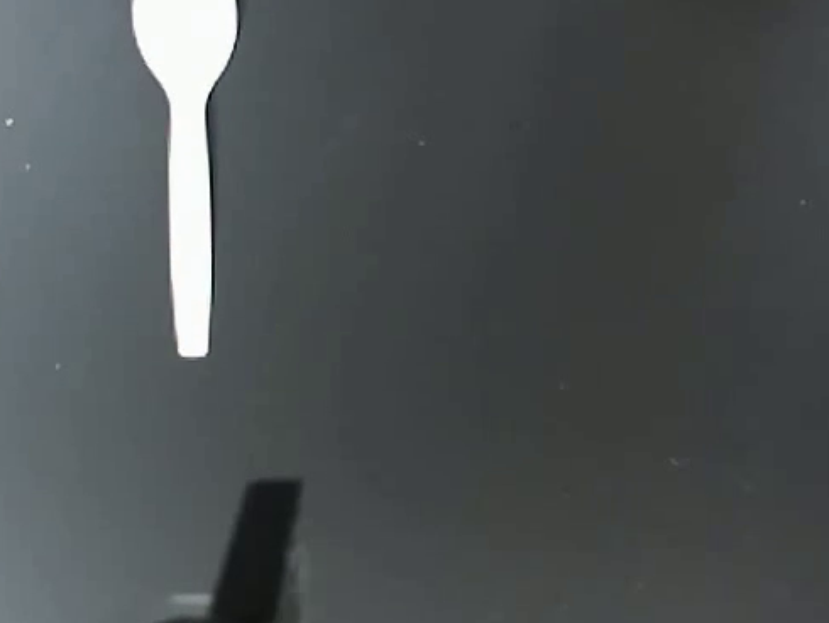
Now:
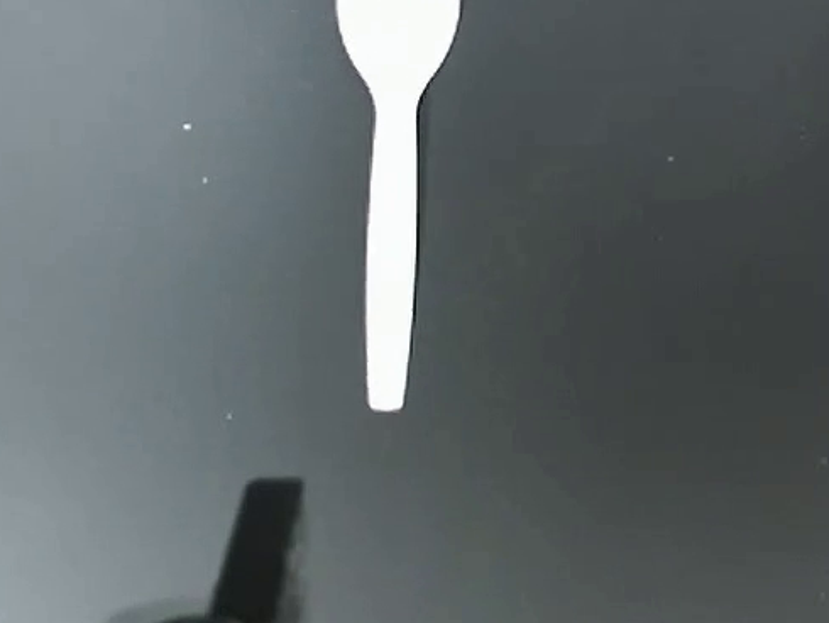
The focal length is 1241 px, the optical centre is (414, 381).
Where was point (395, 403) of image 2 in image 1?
[200, 354]
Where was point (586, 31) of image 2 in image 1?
[346, 43]
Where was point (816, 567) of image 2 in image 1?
[562, 483]
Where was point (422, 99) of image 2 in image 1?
[209, 100]
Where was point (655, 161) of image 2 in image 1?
[410, 150]
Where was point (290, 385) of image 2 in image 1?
[107, 345]
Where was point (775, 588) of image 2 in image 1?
[530, 501]
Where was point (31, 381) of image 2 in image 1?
out of view
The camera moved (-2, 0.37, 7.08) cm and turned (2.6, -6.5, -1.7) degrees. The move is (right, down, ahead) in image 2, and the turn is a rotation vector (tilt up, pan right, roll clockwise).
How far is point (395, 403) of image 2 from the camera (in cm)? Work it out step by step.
Same point in image 1: (200, 354)
Lens distortion: small
Without the rotation = (200, 354) rotated by (-2.6, 6.5, 1.7) degrees = (343, 406)
Parallax in x = 343 - 395 = -52 px
Pixels from centre = 343 - 414 = -71 px
Depth = (focal length · move right - pixels from centre · move ahead) / parallax = (1241 · (-2) - (-71) · 7.08) / (-52) = (-2482 - (-502.68)) / (-52) = -1979.32 / (-52) = 38.1 cm
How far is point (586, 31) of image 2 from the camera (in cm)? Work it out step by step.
Same point in image 1: (346, 43)
Lens distortion: small
Without the rotation = (346, 43) rotated by (-2.6, 6.5, 1.7) degrees = (496, 103)
Parallax in x = 496 - 586 = -90 px
Pixels from centre = 496 - 414 = 82 px
Depth = (focal length · move right - pixels from centre · move ahead) / parallax = (1241 · (-2) - 82 · 7.08) / (-90) = (-2482 - 580.56) / (-90) = -3062.56 / (-90) = 34.0 cm
